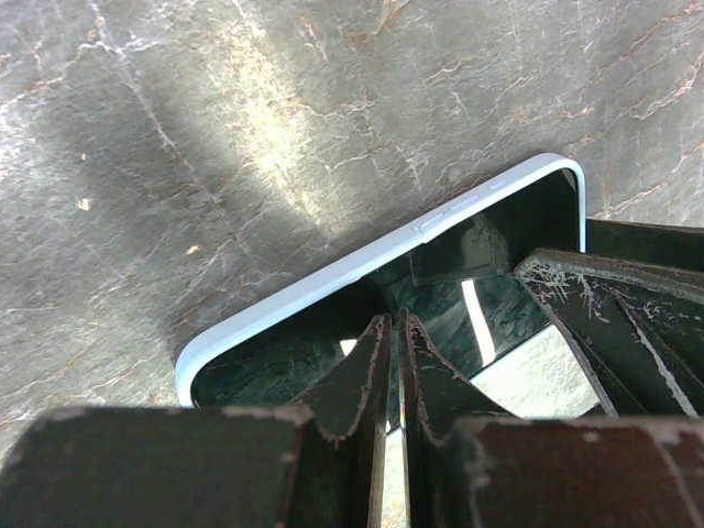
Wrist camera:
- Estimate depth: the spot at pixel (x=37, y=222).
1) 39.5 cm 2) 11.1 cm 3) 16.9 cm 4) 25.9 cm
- 2)
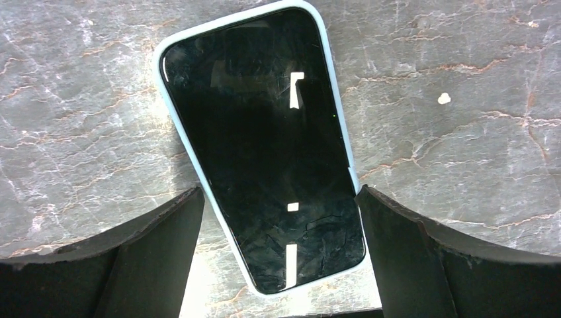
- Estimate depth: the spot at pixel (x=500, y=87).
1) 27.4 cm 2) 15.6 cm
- 2)
